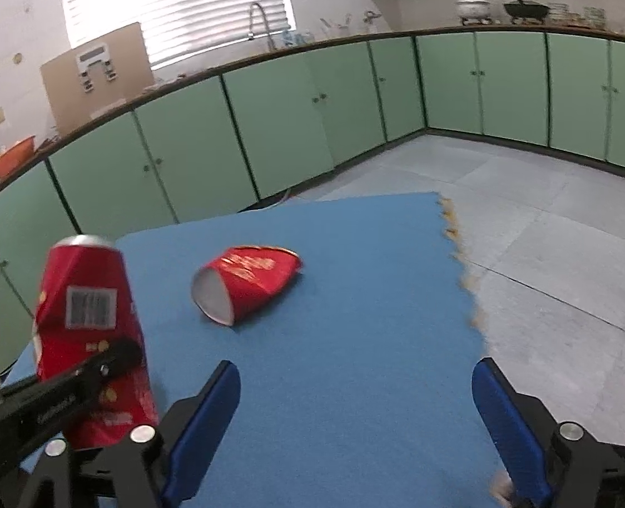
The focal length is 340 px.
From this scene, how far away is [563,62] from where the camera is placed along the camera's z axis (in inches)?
46.98

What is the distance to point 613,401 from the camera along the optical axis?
0.48 metres

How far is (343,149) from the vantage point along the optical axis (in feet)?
6.22

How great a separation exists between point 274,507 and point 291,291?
0.600ft

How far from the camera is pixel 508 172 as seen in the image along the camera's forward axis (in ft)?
4.87

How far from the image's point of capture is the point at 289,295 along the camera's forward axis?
0.961 ft

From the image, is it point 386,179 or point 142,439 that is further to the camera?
point 386,179

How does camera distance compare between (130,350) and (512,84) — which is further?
(512,84)

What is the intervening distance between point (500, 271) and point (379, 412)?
0.94 metres

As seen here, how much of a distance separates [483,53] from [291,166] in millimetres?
1311

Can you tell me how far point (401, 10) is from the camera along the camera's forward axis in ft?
7.62

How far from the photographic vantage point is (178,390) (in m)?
0.23

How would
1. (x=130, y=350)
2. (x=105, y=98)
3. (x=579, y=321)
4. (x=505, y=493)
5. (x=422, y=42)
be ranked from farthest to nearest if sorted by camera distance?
(x=422, y=42) > (x=105, y=98) > (x=579, y=321) > (x=130, y=350) > (x=505, y=493)

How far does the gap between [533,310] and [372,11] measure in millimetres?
2505

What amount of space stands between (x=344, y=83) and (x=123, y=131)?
46.39 inches

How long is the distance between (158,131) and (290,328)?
137.9 centimetres

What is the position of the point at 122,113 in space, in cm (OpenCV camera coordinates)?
(-81.9, -59.0, 119.3)

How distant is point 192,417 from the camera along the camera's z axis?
8.2 cm

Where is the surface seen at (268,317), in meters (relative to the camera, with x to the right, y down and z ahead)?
(-0.036, 0.052, 0.277)

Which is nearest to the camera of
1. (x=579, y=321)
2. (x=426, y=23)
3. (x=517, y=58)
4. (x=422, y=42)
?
(x=579, y=321)

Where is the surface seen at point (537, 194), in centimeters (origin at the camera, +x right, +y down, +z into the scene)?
(98.2, -27.7, 125.5)

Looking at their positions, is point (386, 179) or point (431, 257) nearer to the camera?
point (431, 257)

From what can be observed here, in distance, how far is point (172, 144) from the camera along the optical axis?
54.04 inches
